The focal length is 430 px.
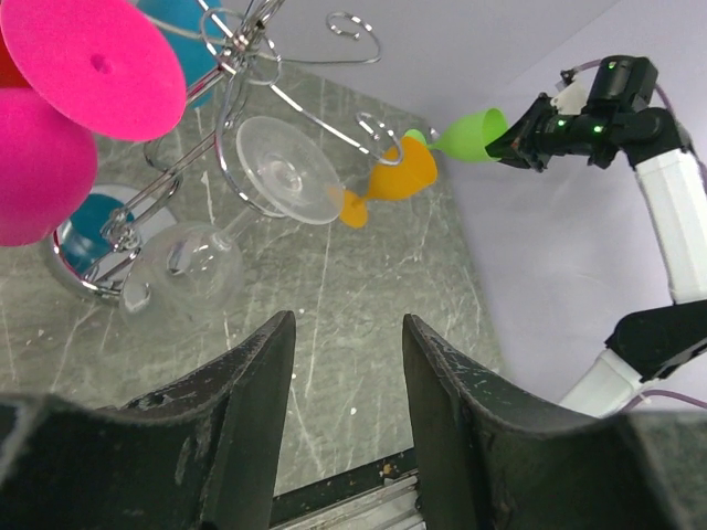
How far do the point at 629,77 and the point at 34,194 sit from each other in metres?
0.66

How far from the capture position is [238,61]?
26.4 cm

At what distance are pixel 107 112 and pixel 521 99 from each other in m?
0.94

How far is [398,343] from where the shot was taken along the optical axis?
717 mm

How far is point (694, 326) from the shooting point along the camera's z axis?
447 millimetres

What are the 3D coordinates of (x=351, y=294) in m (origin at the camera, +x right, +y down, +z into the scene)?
(-0.001, 0.042, 0.693)

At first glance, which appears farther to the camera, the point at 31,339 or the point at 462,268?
the point at 462,268

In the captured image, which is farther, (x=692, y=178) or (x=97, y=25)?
(x=692, y=178)

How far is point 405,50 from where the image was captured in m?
0.83

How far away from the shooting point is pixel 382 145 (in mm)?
904

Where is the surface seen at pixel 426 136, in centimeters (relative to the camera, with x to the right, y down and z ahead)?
(18.1, -31.9, 104.7)

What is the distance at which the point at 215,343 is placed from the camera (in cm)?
52.2

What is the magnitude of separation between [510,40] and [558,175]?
11.13 inches

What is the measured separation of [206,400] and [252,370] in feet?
0.07

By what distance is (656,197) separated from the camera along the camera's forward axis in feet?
1.66

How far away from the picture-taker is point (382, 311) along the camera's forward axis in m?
0.72

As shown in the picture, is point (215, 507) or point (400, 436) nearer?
point (215, 507)

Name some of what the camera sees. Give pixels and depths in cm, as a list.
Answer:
- rack (239, 66): 26.3 cm
